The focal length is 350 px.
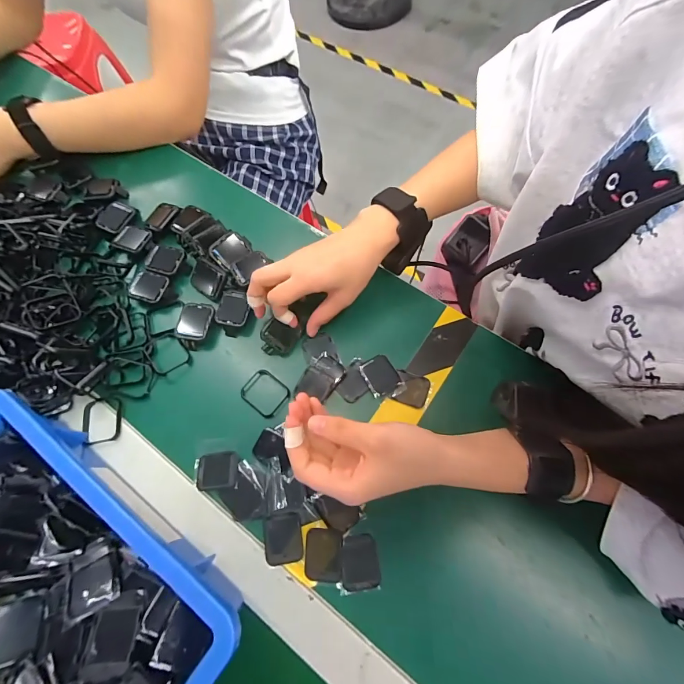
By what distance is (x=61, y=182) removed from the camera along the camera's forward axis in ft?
1.54

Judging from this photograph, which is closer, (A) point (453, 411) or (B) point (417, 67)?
(A) point (453, 411)

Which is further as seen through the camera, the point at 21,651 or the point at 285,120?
the point at 285,120

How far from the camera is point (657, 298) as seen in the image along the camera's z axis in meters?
0.19

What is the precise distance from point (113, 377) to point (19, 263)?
0.636ft

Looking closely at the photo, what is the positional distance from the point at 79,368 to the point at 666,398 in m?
0.48

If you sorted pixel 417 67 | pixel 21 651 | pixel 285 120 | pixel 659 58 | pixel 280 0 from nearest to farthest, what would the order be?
pixel 659 58 < pixel 21 651 < pixel 280 0 < pixel 285 120 < pixel 417 67

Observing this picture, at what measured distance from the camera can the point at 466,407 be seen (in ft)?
1.11

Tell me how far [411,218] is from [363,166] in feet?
4.09

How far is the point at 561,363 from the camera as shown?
0.29m

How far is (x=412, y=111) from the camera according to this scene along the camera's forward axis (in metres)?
1.50

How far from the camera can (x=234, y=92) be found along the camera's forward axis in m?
0.64

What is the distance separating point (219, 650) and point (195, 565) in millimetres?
59

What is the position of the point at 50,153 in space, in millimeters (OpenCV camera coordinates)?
(-383, -247, 457)

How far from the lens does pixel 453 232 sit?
0.45 metres

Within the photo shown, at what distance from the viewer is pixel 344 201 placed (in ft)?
4.53

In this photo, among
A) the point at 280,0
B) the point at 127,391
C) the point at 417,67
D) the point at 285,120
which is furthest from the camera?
the point at 417,67

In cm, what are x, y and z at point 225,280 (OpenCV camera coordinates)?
(-13.2, -6.9, 39.3)

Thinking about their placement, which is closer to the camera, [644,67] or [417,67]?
[644,67]

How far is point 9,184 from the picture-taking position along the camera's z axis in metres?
0.47

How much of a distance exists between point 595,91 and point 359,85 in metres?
1.91

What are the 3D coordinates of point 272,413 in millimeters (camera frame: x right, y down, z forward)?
(-69, 71, 347)

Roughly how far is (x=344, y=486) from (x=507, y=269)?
25.8 cm
